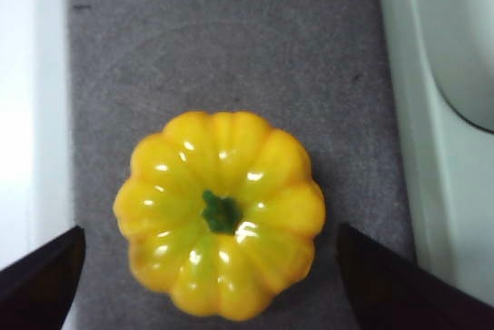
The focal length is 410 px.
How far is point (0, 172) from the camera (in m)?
0.19
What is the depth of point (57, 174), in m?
0.19
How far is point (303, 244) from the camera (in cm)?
13.4
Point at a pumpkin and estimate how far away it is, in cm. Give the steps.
Location: (221, 213)
Endpoints: (183, 310), (257, 115)
Span in pixels = √((257 − 183)² + (310 − 115)²) = 209 px
True span ≈ 6.9 cm
Depth = focal length × true span / span in pixels = 410 × 6.9 / 209 = 13.5 cm
